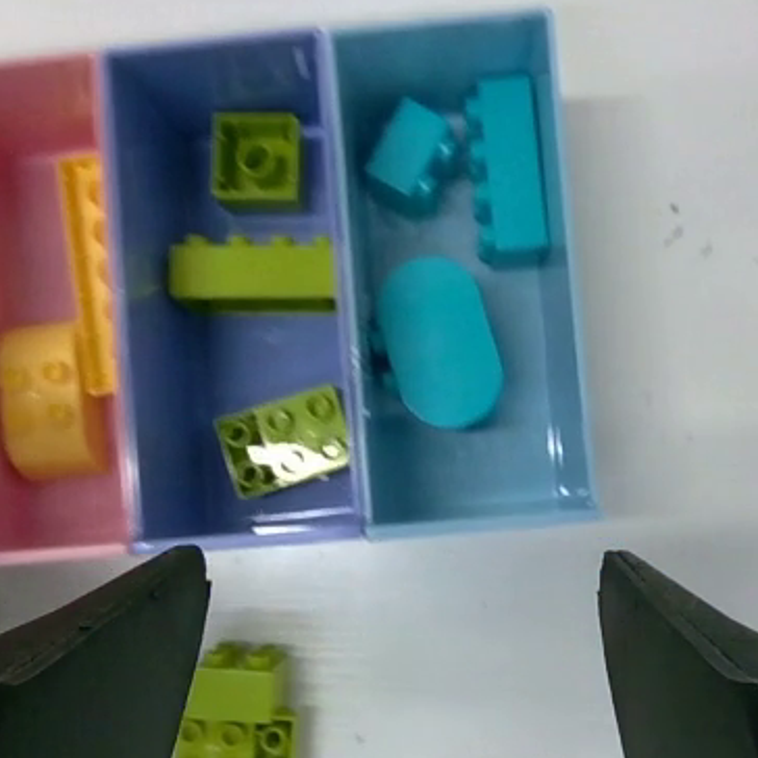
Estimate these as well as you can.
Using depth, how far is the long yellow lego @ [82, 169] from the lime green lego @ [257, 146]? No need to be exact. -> approx. 74mm
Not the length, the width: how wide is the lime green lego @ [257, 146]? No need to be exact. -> approx. 34mm
